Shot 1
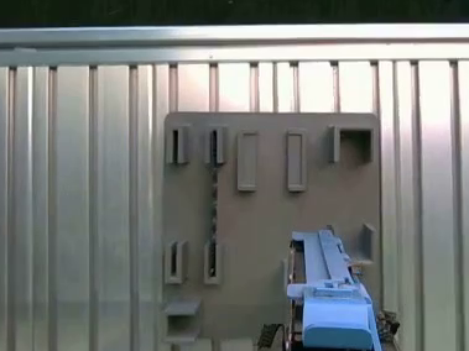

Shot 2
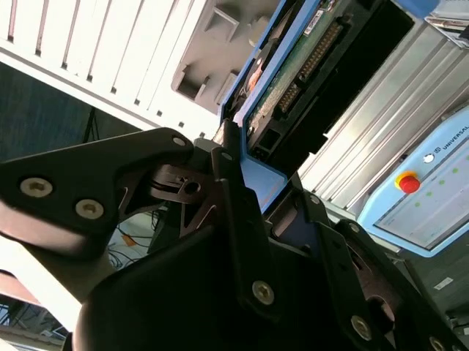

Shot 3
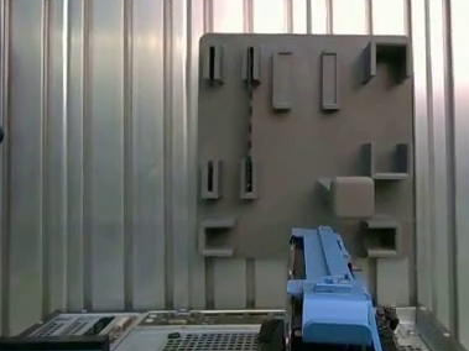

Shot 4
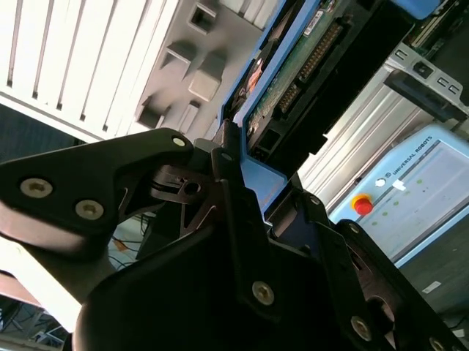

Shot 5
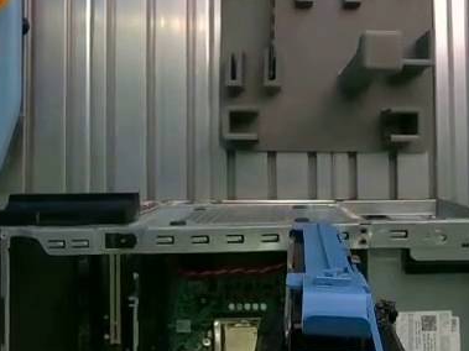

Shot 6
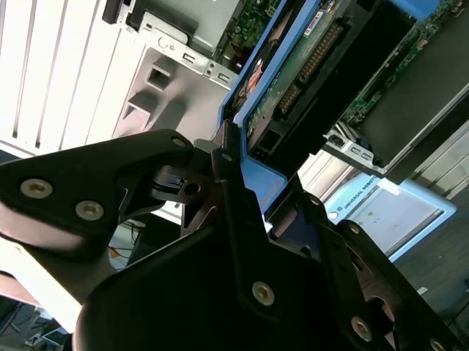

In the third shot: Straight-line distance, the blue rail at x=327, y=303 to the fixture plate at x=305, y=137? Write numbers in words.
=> Thirty-four centimetres
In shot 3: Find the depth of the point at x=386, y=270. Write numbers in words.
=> Forty-seven centimetres
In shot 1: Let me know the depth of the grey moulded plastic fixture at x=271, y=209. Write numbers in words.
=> Forty-seven centimetres
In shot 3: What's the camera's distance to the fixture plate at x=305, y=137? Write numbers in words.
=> Forty-seven centimetres
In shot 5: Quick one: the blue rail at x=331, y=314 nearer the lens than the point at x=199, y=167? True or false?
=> True
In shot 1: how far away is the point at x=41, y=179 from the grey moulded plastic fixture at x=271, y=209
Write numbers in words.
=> Twenty-three centimetres
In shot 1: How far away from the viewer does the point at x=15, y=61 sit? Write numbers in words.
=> Fifty centimetres
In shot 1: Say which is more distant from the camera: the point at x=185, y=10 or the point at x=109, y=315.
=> The point at x=185, y=10
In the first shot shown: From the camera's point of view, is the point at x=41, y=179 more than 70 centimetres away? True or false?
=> False
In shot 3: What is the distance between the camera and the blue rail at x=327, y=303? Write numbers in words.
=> Thirteen centimetres
